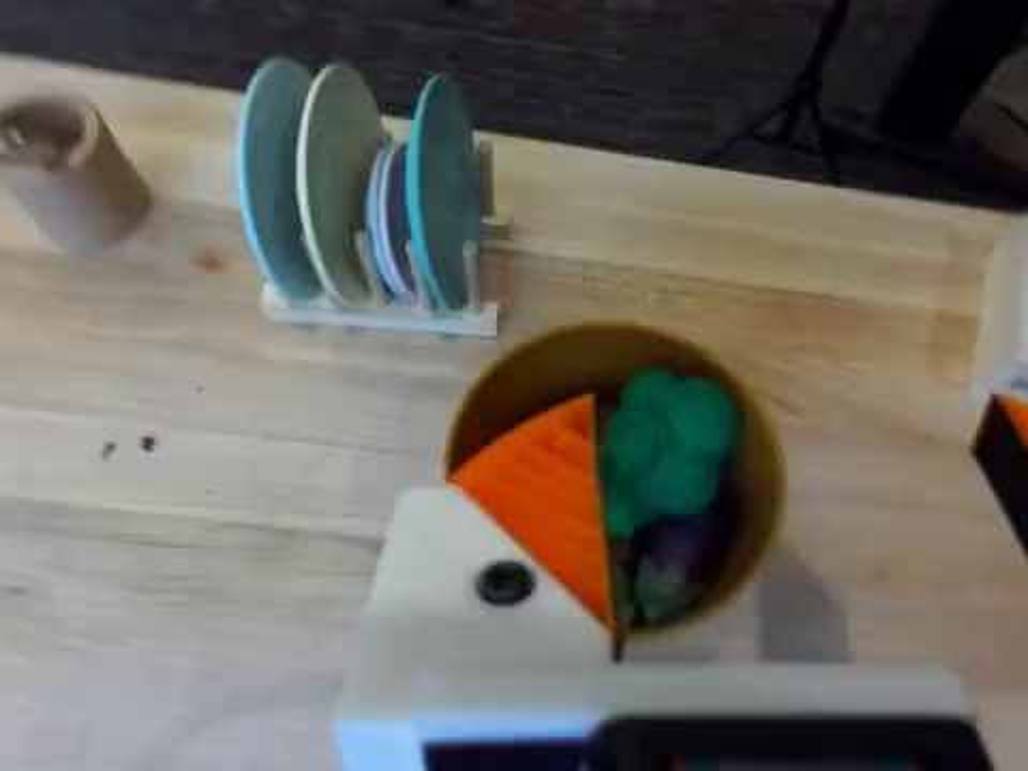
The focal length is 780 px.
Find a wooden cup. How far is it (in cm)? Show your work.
Location: (71, 172)
Endpoints: (26, 204), (109, 133)
Apparent size = sqrt((109 - 26)**2 + (204 - 133)**2) = 109 px
Real size ~ 5.5 cm
Depth = focal length * real size / apparent size = 780 * 5.5 / 109 = 39.4 cm
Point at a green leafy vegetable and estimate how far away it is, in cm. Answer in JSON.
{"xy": [671, 440], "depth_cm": 32.3}
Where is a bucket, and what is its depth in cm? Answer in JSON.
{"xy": [506, 390], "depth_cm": 34.3}
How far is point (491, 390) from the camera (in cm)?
33.3
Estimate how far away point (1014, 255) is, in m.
0.470
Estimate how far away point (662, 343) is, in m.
0.345
